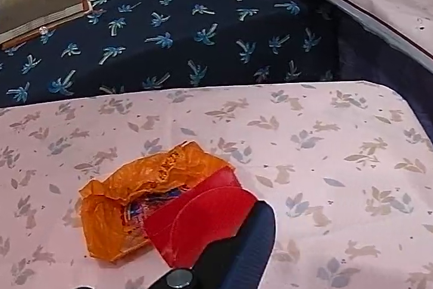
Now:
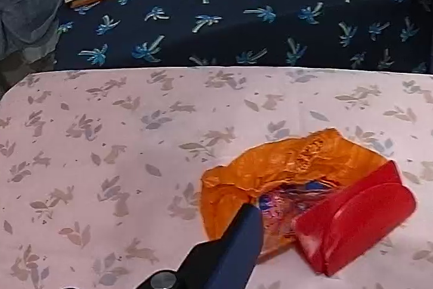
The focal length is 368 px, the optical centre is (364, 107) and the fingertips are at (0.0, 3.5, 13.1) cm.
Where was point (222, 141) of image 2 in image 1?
[107, 160]
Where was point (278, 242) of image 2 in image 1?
[139, 242]
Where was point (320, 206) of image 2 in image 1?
[168, 211]
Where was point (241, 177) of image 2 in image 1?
[114, 188]
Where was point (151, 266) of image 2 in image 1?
[51, 266]
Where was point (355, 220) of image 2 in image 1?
[191, 222]
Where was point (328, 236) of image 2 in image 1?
[172, 237]
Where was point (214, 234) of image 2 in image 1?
[89, 238]
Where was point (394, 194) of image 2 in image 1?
[230, 197]
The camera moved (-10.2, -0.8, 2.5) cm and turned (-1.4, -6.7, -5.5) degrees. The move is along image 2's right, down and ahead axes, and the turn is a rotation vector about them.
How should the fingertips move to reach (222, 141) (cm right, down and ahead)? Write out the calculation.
In image 1: (107, 160)
Lens distortion: too large to triangulate
Estimated depth ~ 30.7 cm
Right of the camera ~ -12.5 cm
Down from the camera ~ 3.0 cm
Offset = (right, down, depth) - fingertips = (-12.5, 3.0, 30.7) - (0.0, 3.5, 13.1) = (-12.5, -0.5, 17.6) cm
Is that point where the fingertips would close? no
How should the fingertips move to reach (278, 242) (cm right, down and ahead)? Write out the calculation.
In image 1: (139, 242)
Lens distortion: too large to triangulate
Estimated depth ~ 23.8 cm
Right of the camera ~ -5.9 cm
Down from the camera ~ 9.4 cm
Offset = (right, down, depth) - fingertips = (-5.9, 9.4, 23.8) - (0.0, 3.5, 13.1) = (-5.9, 5.9, 10.7) cm
Is that point where the fingertips would close? no
